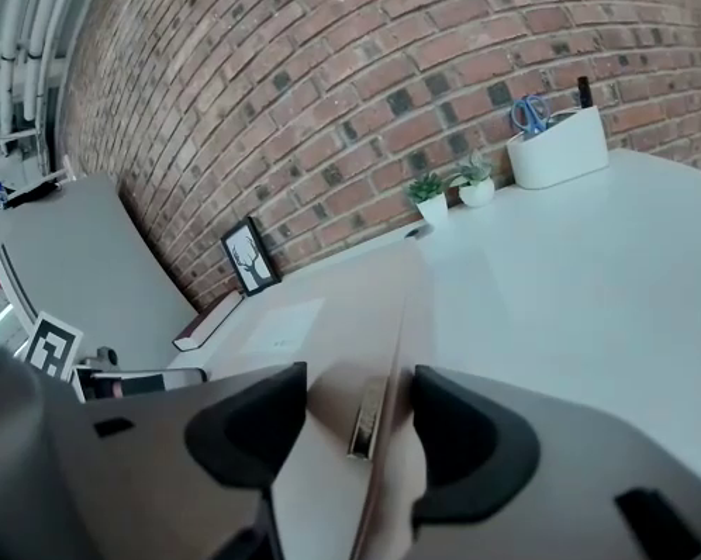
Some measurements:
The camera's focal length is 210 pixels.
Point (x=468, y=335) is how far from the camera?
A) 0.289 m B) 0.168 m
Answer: B) 0.168 m
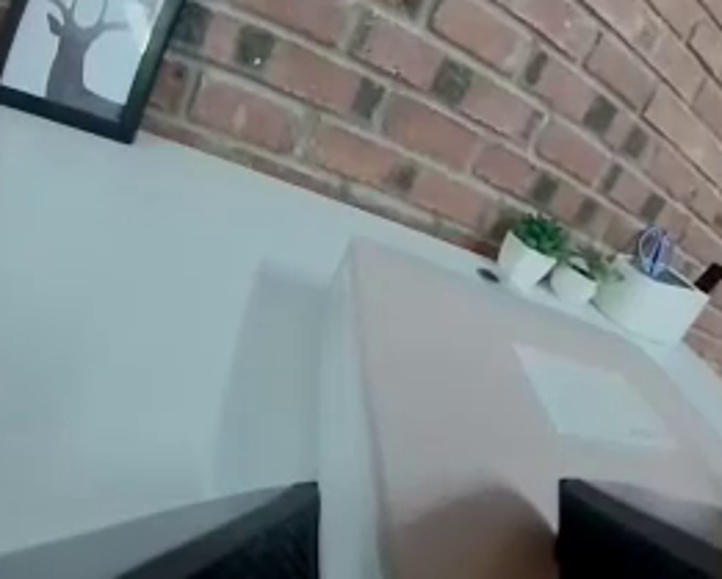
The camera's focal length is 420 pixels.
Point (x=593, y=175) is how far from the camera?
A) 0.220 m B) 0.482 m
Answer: B) 0.482 m
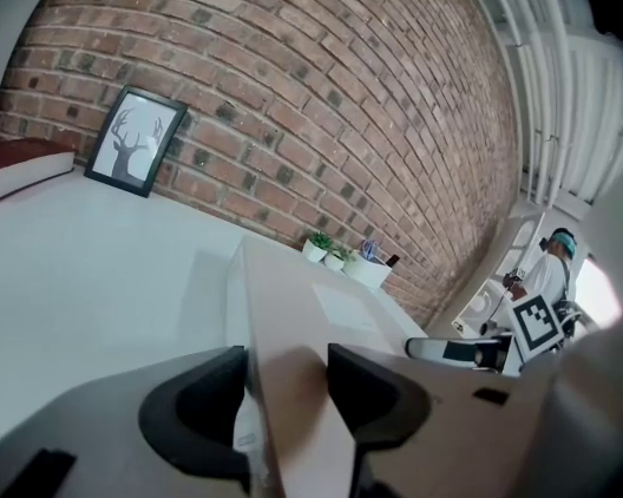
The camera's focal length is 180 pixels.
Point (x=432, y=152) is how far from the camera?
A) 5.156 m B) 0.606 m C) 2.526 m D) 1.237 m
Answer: B) 0.606 m
